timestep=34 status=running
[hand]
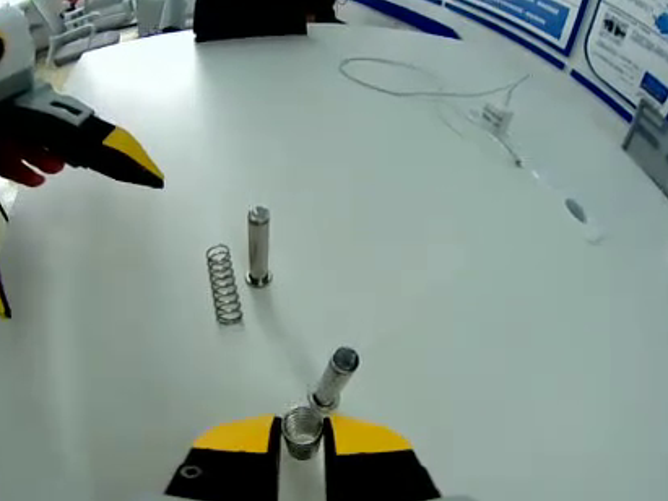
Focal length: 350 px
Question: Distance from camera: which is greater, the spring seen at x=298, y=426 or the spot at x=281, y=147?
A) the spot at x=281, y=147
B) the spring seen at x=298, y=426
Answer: A) the spot at x=281, y=147

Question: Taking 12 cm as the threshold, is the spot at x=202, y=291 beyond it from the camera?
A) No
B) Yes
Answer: B) Yes

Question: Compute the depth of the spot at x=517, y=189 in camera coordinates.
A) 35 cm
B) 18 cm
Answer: A) 35 cm

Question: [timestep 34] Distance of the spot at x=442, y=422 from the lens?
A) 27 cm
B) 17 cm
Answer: B) 17 cm

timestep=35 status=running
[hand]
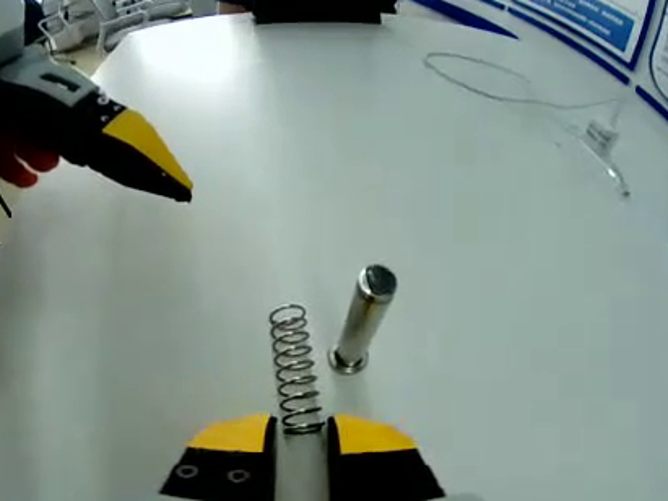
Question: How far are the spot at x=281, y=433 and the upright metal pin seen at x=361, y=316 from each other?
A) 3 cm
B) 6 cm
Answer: B) 6 cm

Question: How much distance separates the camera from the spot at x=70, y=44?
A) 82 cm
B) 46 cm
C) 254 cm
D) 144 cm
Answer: C) 254 cm

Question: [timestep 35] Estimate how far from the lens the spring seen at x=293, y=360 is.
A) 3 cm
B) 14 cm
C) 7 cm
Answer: B) 14 cm

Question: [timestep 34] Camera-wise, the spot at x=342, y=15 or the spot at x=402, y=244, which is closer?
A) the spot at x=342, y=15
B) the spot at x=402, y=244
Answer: B) the spot at x=402, y=244

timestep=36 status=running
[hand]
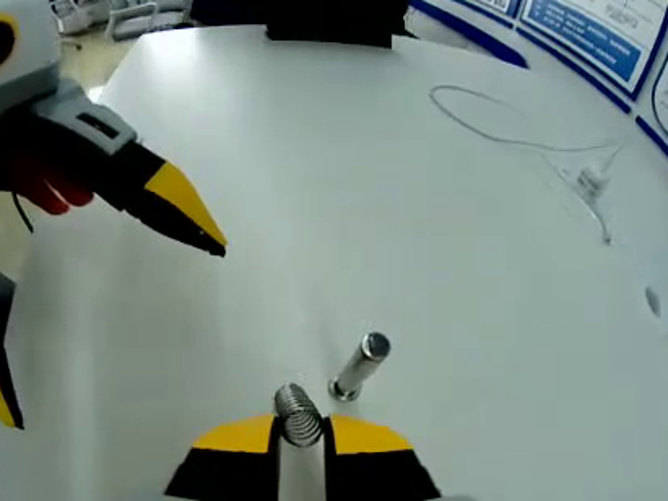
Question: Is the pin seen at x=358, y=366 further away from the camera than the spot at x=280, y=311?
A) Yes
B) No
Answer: B) No

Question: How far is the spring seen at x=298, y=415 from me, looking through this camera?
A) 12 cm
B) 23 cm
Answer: A) 12 cm

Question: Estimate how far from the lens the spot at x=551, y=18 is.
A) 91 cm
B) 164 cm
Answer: B) 164 cm

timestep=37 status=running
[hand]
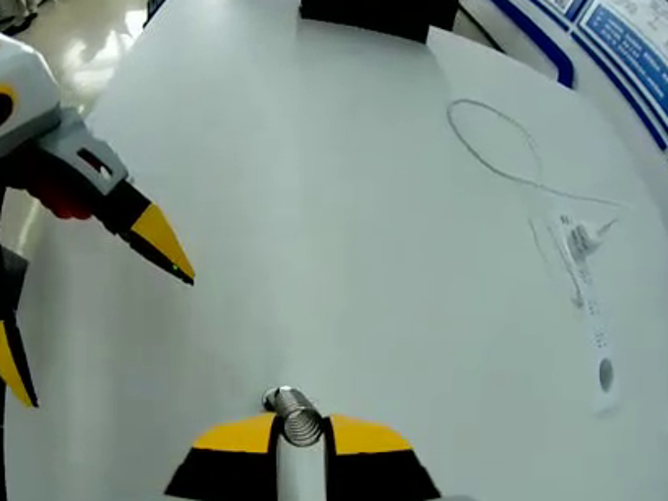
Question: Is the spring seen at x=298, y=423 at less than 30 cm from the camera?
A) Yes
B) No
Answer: A) Yes

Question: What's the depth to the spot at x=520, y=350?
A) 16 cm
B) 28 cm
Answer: B) 28 cm

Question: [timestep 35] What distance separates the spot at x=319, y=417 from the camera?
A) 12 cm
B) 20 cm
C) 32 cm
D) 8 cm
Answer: A) 12 cm

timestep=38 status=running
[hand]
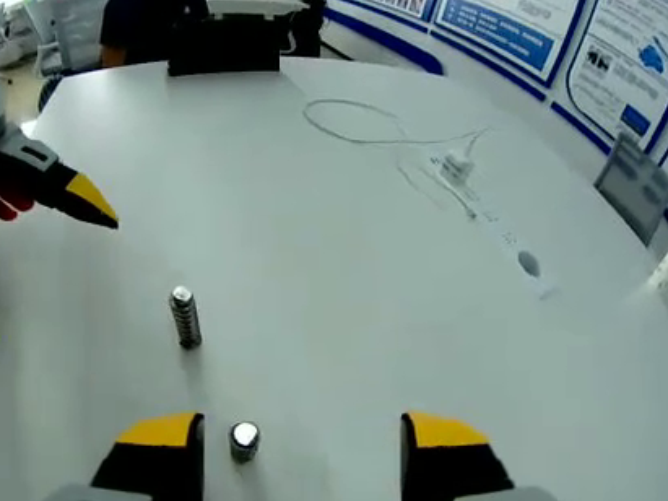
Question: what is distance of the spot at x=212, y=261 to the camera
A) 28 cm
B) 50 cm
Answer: A) 28 cm

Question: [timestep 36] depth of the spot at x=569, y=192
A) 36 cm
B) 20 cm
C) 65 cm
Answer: A) 36 cm

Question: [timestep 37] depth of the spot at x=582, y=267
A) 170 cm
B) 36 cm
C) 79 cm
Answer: B) 36 cm

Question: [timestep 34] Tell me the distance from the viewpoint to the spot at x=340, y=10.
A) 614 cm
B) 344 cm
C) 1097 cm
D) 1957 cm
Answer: B) 344 cm

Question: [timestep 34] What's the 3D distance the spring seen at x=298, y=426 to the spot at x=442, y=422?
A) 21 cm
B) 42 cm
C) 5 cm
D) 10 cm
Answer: D) 10 cm

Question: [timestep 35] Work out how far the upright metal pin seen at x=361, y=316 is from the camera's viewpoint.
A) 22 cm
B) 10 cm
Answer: B) 10 cm

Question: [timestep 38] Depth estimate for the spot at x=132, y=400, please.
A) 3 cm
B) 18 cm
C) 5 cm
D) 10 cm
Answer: B) 18 cm

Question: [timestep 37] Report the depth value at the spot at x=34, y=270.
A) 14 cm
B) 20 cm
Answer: B) 20 cm

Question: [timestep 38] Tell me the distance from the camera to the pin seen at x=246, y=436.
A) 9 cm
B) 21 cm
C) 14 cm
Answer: C) 14 cm

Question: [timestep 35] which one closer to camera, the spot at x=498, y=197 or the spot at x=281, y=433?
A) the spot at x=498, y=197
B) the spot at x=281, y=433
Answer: B) the spot at x=281, y=433

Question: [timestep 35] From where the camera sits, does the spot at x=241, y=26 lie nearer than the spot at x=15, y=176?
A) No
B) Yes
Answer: A) No

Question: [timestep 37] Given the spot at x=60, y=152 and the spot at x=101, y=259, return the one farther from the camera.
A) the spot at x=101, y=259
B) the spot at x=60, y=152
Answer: A) the spot at x=101, y=259

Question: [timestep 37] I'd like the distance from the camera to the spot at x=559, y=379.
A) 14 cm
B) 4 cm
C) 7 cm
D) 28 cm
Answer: D) 28 cm

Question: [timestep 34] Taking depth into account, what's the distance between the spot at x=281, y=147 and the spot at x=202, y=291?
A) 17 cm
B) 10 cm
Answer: A) 17 cm

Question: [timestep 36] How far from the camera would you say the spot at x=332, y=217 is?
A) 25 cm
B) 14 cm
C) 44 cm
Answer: A) 25 cm

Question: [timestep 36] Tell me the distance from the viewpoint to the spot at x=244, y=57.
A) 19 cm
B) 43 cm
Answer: B) 43 cm

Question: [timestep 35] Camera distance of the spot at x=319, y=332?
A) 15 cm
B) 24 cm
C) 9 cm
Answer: A) 15 cm

